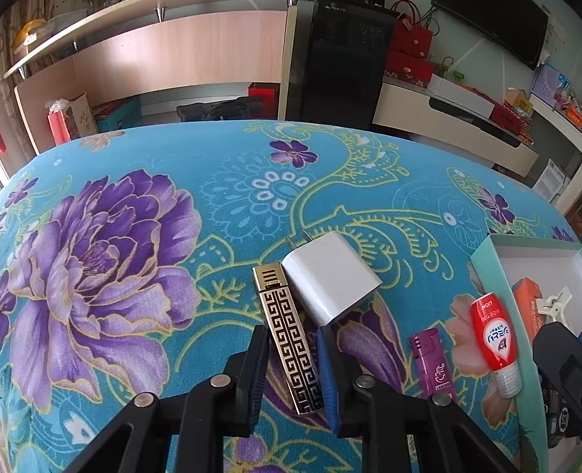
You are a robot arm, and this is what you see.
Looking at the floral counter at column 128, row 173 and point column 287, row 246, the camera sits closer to point column 287, row 246.
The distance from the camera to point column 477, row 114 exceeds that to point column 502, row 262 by 32.8 inches.
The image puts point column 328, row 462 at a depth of 3.3 inches.
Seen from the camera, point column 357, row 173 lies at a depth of 8.7 inches.
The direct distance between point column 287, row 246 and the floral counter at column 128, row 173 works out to 6.9 inches.
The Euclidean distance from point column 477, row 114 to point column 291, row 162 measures 56.8 inches.
